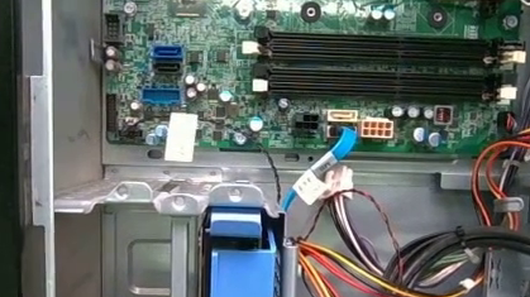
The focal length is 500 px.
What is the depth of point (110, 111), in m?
0.290
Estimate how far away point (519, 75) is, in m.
0.300
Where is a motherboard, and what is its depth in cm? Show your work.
Position in the image: (273, 14)
Edge pixels: (104, 22), (519, 22)
Size in the image = 519 - 104 = 415 px
Actual size ≈ 24.1 cm
Distance = focal length * actual size / size in the image = 500 * 24.1 / 415 = 29.0 cm
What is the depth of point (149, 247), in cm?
31.9
